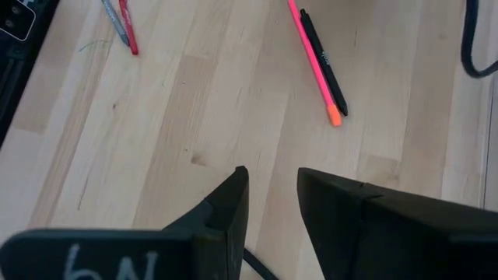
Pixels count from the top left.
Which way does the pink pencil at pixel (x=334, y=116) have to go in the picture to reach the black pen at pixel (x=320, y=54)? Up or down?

Up

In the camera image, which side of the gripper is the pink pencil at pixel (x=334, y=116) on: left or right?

Right

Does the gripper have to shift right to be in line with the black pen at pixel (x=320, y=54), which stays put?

Yep

